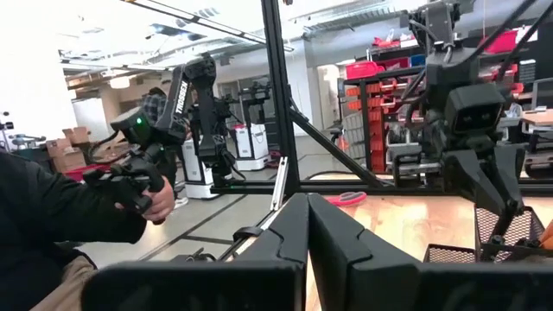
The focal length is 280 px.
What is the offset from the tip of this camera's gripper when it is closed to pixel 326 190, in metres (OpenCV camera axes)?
(0.117, 0.073, 0.631)

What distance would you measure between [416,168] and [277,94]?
45.1 centimetres

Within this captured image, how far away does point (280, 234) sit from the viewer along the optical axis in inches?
2.75

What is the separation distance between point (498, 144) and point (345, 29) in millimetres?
4946

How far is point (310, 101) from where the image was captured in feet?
16.237

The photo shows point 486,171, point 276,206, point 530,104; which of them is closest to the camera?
point 486,171

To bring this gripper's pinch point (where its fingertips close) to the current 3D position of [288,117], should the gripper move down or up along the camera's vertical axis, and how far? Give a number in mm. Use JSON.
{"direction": "up", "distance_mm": 121}

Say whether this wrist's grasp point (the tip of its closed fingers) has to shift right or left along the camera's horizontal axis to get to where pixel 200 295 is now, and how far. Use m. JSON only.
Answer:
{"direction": "left", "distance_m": 0.020}

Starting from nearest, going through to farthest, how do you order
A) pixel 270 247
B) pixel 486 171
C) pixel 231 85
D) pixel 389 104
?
pixel 270 247
pixel 486 171
pixel 389 104
pixel 231 85

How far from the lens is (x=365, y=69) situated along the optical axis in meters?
2.568

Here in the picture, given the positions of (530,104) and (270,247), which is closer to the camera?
(270,247)

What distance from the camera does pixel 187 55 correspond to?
4.909m

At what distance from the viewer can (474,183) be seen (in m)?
0.292

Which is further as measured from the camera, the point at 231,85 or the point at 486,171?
the point at 231,85

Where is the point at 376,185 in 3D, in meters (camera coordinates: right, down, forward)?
(0.245, 0.073, 0.693)

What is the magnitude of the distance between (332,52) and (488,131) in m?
4.850

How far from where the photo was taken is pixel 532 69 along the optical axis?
10.961 ft

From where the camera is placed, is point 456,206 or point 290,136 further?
point 290,136

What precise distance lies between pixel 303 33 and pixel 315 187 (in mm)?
4591

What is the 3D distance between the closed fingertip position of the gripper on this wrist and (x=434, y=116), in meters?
0.342

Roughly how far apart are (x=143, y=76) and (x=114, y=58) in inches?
21.90

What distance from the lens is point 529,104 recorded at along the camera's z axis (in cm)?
325.1

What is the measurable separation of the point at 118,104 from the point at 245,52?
2464mm

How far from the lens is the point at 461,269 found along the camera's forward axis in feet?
0.108

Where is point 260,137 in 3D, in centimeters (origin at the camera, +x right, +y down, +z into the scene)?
(-28.0, -29.1, 441.2)

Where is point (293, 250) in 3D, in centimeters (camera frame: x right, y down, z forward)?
(0.3, 2.1, 6.2)

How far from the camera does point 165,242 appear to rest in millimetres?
2612
